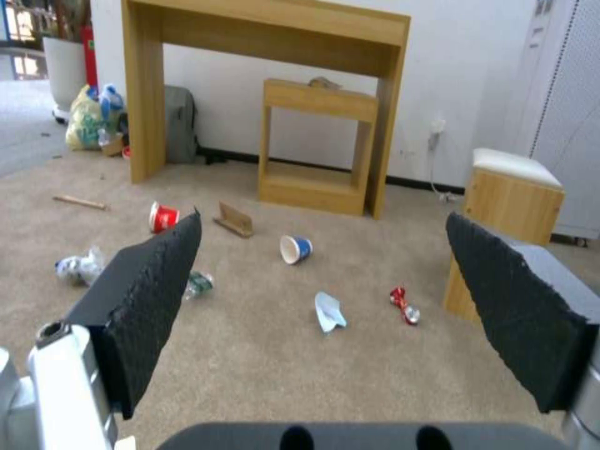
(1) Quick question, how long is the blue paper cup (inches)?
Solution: 5.2 inches
